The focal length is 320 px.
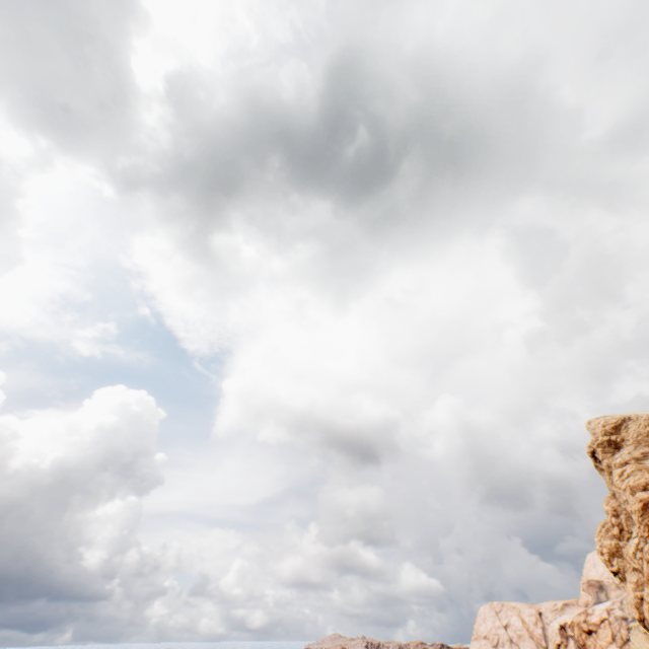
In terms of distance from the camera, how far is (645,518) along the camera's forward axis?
23594 millimetres

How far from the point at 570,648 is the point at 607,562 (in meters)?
85.2

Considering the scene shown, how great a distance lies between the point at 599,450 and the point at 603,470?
1955 millimetres

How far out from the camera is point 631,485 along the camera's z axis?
28.6 metres

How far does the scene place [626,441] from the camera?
34.3m

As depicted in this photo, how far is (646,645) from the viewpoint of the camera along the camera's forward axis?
58.7 m

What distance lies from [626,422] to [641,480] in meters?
9.50

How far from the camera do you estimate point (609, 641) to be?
72.2 meters

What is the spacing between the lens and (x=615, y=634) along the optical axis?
72.0 meters

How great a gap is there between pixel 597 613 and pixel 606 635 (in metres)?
4.09

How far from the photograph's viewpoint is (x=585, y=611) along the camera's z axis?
77.9 metres

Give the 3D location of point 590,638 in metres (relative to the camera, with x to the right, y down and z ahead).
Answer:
(61.78, 72.84, 75.31)

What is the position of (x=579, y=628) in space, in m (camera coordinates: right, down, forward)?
(60.81, 72.42, 77.38)

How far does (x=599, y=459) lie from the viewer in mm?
35844

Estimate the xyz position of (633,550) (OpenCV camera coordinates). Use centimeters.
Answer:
(2473, 1807, 2598)

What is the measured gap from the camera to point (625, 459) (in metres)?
32.9

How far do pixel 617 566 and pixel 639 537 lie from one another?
3814 mm
